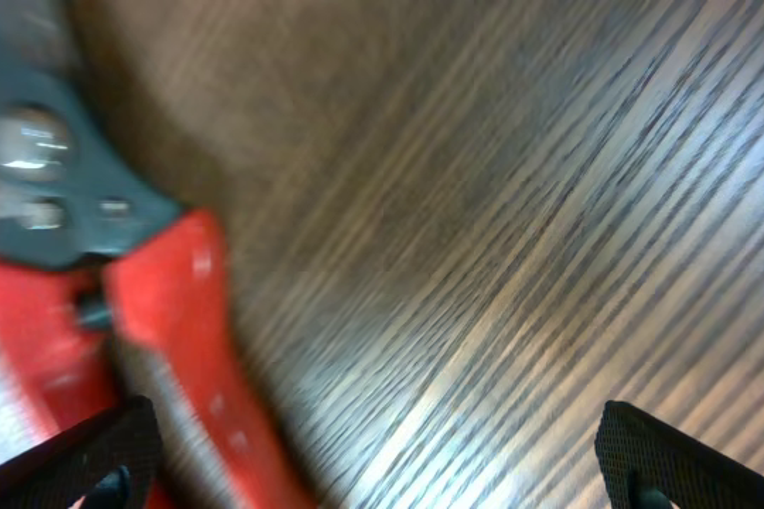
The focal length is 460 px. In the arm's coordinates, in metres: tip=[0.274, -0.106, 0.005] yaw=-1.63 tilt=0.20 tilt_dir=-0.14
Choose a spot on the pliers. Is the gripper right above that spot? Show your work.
Pliers: pixel (77, 212)
Where the gripper would land: (377, 381)
Error right in the image ~ -0.059 m
Error up in the image ~ 0.043 m
Image right, in the arm's axes = (cos(yaw), sin(yaw)) = (cos(-1.63), sin(-1.63)) = (-0.059, -0.998)
Image up, in the arm's axes = (-sin(yaw), cos(yaw)) = (0.998, -0.059)
Move = error right * image right + error up * image up = -0.059 * (-0.059, -0.998) + 0.043 * (0.998, -0.059) = (0.046, 0.056) m
New position = tip + move = (0.274, -0.106) + (0.046, 0.056) = (0.320, -0.050) m
Distance to move = sqrt(0.046**2 + 0.056**2) = 0.072 m
Lined up (within 0.02 m)? 0.072 >= 0.02, so no
